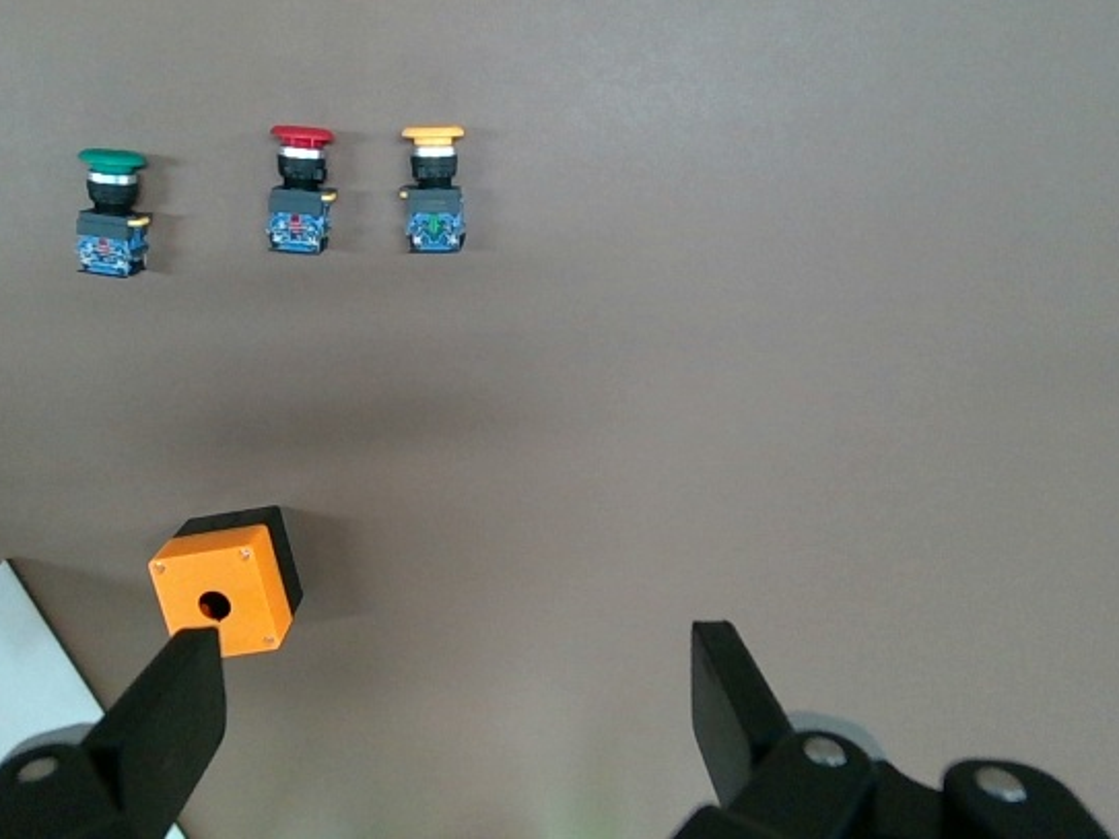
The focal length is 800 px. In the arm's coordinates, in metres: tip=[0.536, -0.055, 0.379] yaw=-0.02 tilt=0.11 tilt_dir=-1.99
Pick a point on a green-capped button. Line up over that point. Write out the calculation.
Green-capped button: at (104, 159)
Where the gripper would land: (512, 312)
Gap right in the image ≈ -0.251 m
Gap up in the image ≈ 0.105 m
Image right, in the arm's axes = (cos(yaw), sin(yaw)) = (cos(-0.02), sin(-0.02)) = (1.000, -0.020)
Image up, in the arm's axes = (-sin(yaw), cos(yaw)) = (0.020, 1.000)
Move = gap right * image right + gap up * image up = -0.251 * (1.000, -0.020) + 0.105 * (0.020, 1.000) = (-0.249, 0.110) m
New position = tip + move = (0.536, -0.055) + (-0.249, 0.110) = (0.287, 0.055) m
Distance to move = sqrt((-0.249)^2 + 0.110^2) = 0.272 m
Already lined up (within 0.02 m)? 0.272 >= 0.02, so no
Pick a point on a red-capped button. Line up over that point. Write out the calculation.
Red-capped button: at (295, 137)
Where the gripper would land: (512, 312)
Gap right in the image ≈ -0.129 m
Gap up in the image ≈ 0.115 m
Image right, in the arm's axes = (cos(yaw), sin(yaw)) = (cos(-0.02), sin(-0.02)) = (1.000, -0.020)
Image up, in the arm's axes = (-sin(yaw), cos(yaw)) = (0.020, 1.000)
Move = gap right * image right + gap up * image up = -0.129 * (1.000, -0.020) + 0.115 * (0.020, 1.000) = (-0.127, 0.118) m
New position = tip + move = (0.536, -0.055) + (-0.127, 0.118) = (0.409, 0.063) m
Distance to move = sqrt((-0.127)^2 + 0.118^2) = 0.173 m
Already lined up (within 0.02 m)? 0.173 >= 0.02, so no
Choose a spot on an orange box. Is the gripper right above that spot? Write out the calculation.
Orange box: at (223, 576)
Where the gripper would land: (512, 312)
Gap right in the image ≈ -0.190 m
Gap up in the image ≈ -0.164 m
Image right, in the arm's axes = (cos(yaw), sin(yaw)) = (cos(-0.02), sin(-0.02)) = (1.000, -0.020)
Image up, in the arm's axes = (-sin(yaw), cos(yaw)) = (0.020, 1.000)
Move = gap right * image right + gap up * image up = -0.190 * (1.000, -0.020) + (-0.164) * (0.020, 1.000) = (-0.193, -0.160) m
New position = tip + move = (0.536, -0.055) + (-0.193, -0.160) = (0.343, -0.215) m
Distance to move = sqrt((-0.193)^2 + (-0.160)^2) = 0.251 m
Lined up (within 0.02 m)? 0.251 >= 0.02, so no
